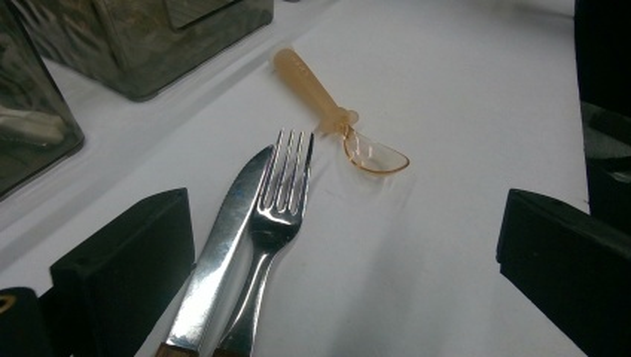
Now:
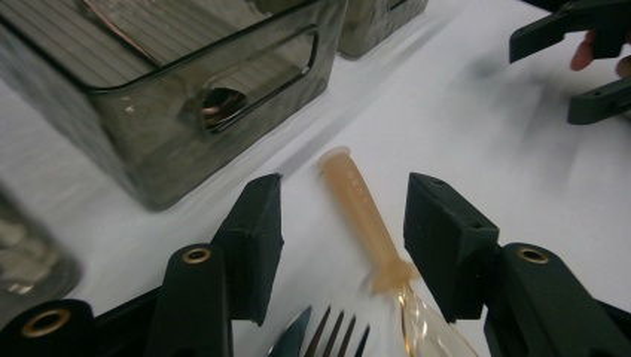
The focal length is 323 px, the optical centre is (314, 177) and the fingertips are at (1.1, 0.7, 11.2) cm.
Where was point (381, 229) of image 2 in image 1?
[323, 92]
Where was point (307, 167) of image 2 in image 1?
[261, 68]
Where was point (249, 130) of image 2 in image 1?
[209, 38]
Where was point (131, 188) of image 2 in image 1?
[118, 83]
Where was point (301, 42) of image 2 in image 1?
out of view
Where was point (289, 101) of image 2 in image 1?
[241, 21]
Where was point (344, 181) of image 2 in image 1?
[290, 65]
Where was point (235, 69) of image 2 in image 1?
out of view
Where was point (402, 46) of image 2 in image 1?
out of view
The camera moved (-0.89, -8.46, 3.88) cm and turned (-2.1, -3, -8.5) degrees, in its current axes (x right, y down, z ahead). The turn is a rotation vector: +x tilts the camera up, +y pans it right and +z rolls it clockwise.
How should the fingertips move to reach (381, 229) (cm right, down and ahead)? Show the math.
Same point in image 1: (323, 92)
Lens distortion: small
Without the rotation = (323, 92) rotated by (2.1, 3, 8.5) degrees = (354, 82)
Disparity in y = 82 - 229 = -147 px
Pixels from centre = 82 - 177 = -95 px
Depth = (focal length * move down - pixels from centre * move ahead) / disparity = (323 * (-8.46) - (-95) * 3.88) / (-147) = (-2732.58 - (-368.6)) / (-147) = -2363.98 / (-147) = 16.1 cm
Right of the camera = (x - centre x) * depth / focal length = (381 - 314) * 16.1 / 323 = 3.3 cm
Down from the camera = (y - centre y) * depth / focal length = (229 - 177) * 16.1 / 323 = 2.6 cm
Offset = (right, down, depth) - fingertips = (3.3, 2.6, 16.1) - (1.1, 0.7, 11.2) = (2.2, 1.9, 4.9) cm
Is that point where the fingertips would close? no
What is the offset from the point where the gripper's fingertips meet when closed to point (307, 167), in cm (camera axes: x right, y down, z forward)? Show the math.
Same point in image 1: (261, 68)
Lens distortion: small
Without the rotation = (261, 68) rotated by (2.1, 3, 8.5) degrees = (295, 50)
Disparity in y = 50 - 167 = -117 px
Pixels from centre = 50 - 177 = -127 px
Depth = (focal length * move down - pixels from centre * move ahead) / disparity = (323 * (-8.46) - (-127) * 3.88) / (-117) = (-2732.58 - (-492.76)) / (-117) = -2239.82 / (-117) = 19.1 cm
Right of the camera = (x - centre x) * depth / focal length = (307 - 314) * 19.1 / 323 = -0.4 cm
Down from the camera = (y - centre y) * depth / focal length = (167 - 177) * 19.1 / 323 = -0.6 cm
Offset = (right, down, depth) - fingertips = (-0.4, -0.6, 19.1) - (1.1, 0.7, 11.2) = (-1.5, -1.3, 7.9) cm
Is that point where the fingertips would close? no
